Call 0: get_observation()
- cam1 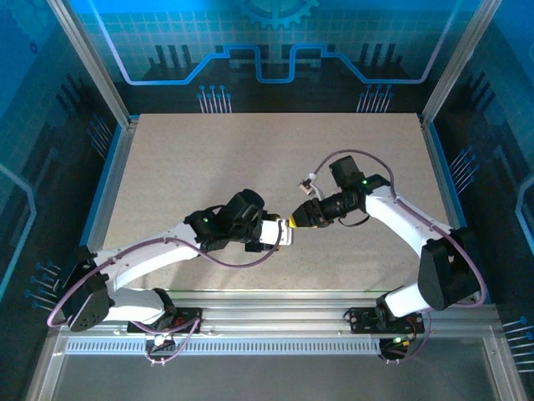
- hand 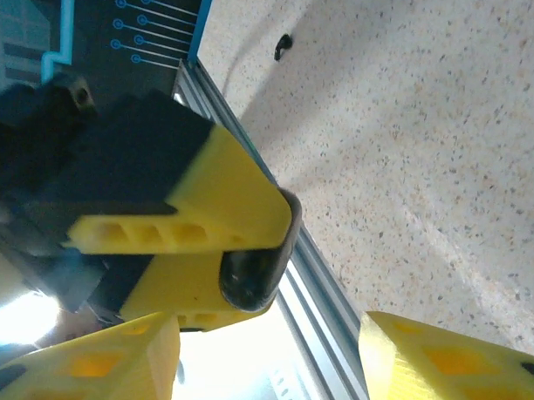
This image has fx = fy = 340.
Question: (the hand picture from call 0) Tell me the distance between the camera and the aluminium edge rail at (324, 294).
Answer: 32 centimetres

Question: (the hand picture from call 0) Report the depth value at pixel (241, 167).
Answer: 10 centimetres

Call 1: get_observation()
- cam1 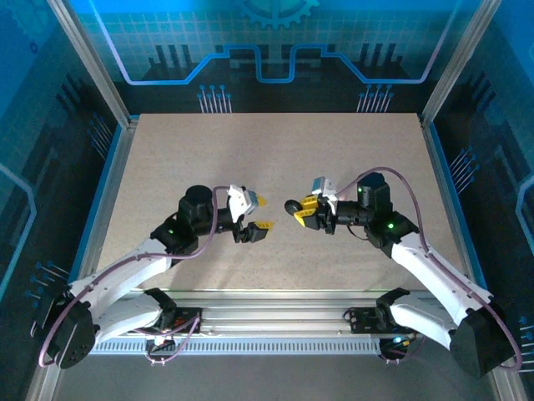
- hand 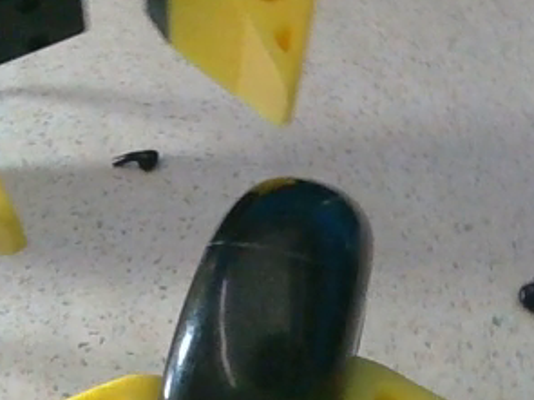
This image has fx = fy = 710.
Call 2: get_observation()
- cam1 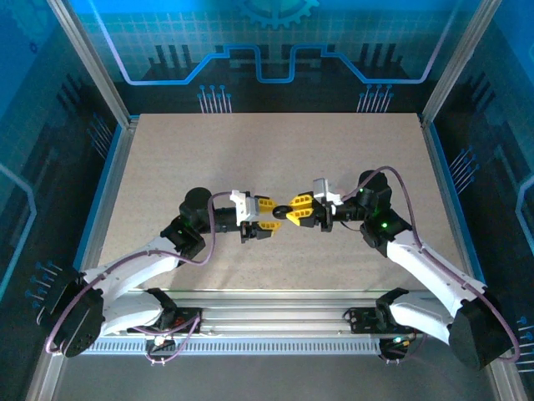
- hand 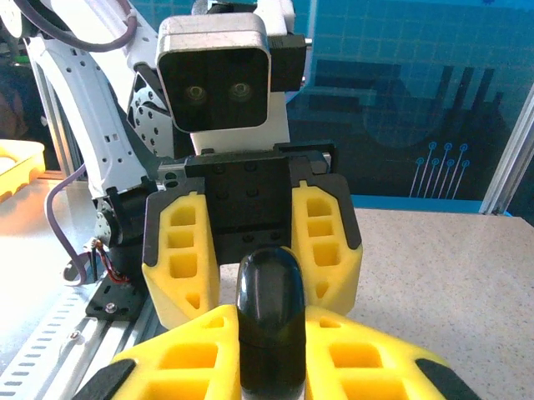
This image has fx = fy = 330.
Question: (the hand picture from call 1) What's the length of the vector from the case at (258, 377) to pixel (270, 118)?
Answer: 10 centimetres

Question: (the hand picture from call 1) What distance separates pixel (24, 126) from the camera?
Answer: 52 centimetres

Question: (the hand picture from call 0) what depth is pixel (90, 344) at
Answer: 7 centimetres

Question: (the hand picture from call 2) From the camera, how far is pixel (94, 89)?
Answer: 40 centimetres

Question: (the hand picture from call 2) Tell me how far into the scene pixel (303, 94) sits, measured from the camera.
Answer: 70 centimetres

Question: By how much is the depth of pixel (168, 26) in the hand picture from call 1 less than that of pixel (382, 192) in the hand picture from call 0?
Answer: 8 centimetres

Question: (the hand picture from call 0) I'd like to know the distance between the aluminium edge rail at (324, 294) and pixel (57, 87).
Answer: 27 centimetres

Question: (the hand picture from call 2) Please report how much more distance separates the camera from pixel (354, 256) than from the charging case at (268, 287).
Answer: 4 centimetres

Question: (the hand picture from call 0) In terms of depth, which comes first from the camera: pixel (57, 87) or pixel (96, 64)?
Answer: Pixel (57, 87)

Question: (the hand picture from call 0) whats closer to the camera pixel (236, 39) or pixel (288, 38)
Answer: Pixel (288, 38)

